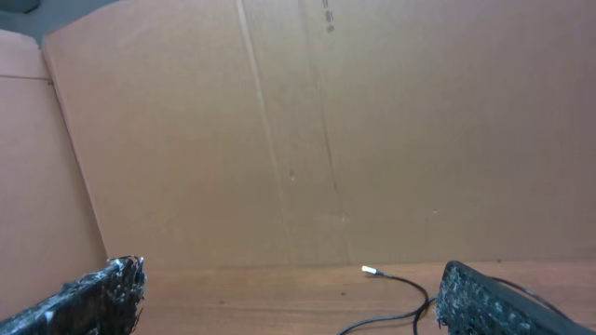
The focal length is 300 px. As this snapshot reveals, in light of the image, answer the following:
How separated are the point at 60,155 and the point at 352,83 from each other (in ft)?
3.22

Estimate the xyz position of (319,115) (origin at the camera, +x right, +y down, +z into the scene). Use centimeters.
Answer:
(5.2, -10.7, 64.4)

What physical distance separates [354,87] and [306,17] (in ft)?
0.56

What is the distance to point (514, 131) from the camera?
0.53m

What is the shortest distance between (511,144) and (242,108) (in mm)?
544

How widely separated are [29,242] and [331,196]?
2.992ft

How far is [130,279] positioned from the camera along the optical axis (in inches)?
3.36

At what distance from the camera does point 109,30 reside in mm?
795

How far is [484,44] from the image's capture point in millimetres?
512

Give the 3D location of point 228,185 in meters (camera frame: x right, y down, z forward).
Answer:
(-0.169, 0.050, 0.766)

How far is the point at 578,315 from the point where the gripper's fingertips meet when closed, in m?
0.54

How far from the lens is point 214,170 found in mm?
772

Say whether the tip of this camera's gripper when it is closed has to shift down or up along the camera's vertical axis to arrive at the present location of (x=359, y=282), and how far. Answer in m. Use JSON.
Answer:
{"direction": "down", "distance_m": 0.203}

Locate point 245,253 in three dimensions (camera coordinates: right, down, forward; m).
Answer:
(-0.131, 0.230, 0.793)

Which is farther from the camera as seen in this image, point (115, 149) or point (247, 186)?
point (115, 149)

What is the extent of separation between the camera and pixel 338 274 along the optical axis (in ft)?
2.17

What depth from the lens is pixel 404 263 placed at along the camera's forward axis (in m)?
0.65

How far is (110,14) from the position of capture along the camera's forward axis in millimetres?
783

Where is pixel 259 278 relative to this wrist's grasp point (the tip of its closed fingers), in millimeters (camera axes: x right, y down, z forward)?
(-86, 237, 634)

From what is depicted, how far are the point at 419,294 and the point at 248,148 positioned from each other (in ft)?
1.54

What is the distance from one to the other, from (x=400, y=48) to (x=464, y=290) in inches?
22.03

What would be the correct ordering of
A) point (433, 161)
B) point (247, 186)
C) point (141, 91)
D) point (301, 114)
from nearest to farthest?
point (433, 161)
point (301, 114)
point (247, 186)
point (141, 91)

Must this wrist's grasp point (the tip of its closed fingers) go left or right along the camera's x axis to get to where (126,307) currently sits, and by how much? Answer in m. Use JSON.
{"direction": "left", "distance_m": 0.047}

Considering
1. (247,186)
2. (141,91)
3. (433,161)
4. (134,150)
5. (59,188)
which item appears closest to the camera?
(433,161)

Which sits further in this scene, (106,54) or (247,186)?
(106,54)

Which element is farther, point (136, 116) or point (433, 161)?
point (136, 116)

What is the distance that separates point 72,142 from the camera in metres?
1.02
